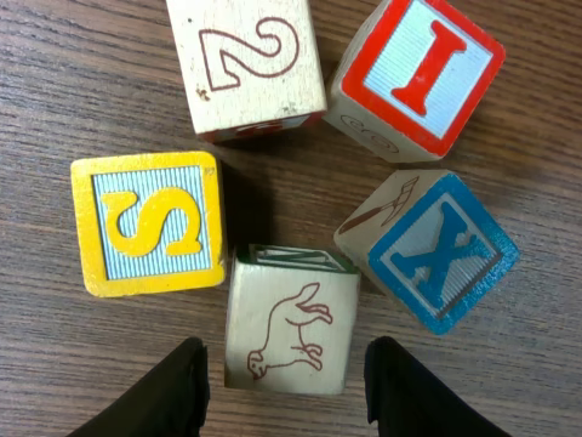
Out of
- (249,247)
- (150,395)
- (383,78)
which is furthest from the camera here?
(249,247)

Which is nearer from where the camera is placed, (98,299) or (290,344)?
(290,344)

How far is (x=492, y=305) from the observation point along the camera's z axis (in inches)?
5.12

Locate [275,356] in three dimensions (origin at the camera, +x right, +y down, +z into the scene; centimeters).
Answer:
(-0.3, 3.2, 9.1)

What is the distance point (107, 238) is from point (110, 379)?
57 millimetres

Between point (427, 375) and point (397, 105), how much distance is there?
5.6 centimetres

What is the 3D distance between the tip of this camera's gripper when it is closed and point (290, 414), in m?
0.04

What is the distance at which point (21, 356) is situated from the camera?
112 mm

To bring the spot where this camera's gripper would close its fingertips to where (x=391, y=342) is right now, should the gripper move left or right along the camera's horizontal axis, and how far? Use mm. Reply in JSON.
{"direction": "right", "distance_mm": 23}

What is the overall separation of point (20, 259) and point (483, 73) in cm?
12.9

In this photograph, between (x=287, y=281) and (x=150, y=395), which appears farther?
(x=287, y=281)

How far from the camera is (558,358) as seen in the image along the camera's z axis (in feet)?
0.45

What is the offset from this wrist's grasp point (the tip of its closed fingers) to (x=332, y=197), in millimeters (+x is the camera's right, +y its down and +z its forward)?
(13, -40, 24)

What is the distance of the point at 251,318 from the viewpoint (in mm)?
90

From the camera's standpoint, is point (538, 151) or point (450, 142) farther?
point (538, 151)

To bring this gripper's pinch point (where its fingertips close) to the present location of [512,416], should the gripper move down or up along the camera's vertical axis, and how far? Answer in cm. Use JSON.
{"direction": "down", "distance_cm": 3.6}

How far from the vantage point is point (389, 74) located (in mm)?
86

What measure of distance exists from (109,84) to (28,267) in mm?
56

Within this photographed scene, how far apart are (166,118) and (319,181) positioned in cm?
4.7

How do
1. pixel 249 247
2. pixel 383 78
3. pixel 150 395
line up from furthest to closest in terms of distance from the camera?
pixel 249 247 > pixel 383 78 > pixel 150 395

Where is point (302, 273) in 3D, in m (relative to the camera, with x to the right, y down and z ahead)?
(0.003, 0.013, 0.090)

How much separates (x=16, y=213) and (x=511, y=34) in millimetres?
155

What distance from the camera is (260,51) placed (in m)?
0.08

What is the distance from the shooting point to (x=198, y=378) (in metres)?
0.09

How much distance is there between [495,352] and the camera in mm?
132

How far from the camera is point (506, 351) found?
13.3 cm

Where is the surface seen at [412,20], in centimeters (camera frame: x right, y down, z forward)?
(2.7, -4.4, 8.6)
